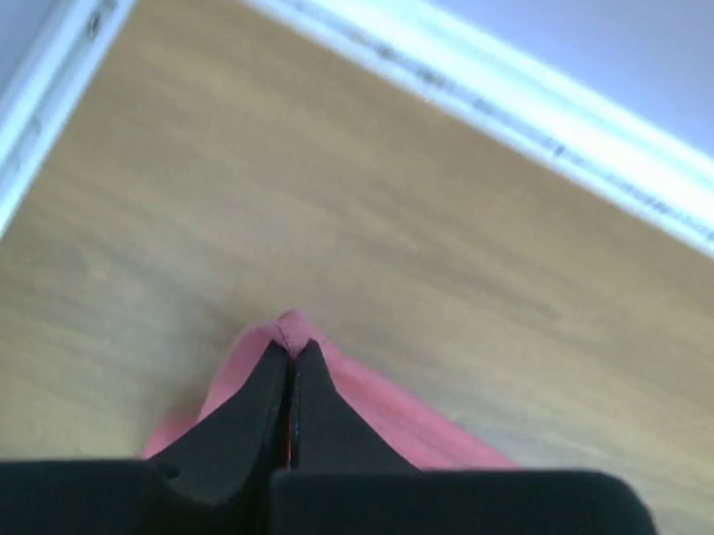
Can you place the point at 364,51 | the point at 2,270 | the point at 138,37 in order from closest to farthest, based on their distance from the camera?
the point at 2,270
the point at 138,37
the point at 364,51

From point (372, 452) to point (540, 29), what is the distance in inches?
10.80

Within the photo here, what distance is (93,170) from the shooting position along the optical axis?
279mm

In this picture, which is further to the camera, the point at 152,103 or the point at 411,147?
the point at 411,147

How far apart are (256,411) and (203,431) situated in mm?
11

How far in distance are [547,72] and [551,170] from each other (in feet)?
0.161

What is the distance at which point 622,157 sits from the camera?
1.098ft

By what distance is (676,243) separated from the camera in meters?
0.342

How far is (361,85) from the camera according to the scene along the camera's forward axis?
0.311 metres

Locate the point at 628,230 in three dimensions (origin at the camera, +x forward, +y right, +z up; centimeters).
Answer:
(33.6, 14.2, 1.9)

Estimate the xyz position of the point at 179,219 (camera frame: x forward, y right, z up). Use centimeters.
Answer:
(28.6, -8.2, 2.2)

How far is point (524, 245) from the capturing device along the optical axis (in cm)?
32.2

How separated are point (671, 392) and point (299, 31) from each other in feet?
0.873

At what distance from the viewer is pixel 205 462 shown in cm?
7.6

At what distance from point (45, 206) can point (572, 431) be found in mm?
277

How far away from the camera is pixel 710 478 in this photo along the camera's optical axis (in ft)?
1.102

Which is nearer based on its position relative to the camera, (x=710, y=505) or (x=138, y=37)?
(x=138, y=37)

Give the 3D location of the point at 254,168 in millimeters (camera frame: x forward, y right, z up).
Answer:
(295, -49, 47)

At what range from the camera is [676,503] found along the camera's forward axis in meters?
0.331

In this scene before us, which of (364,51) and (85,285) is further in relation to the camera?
(364,51)

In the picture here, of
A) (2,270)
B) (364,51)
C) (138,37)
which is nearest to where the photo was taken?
(2,270)

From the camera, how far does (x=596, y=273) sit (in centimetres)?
33.0

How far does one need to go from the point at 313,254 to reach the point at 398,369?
0.226ft
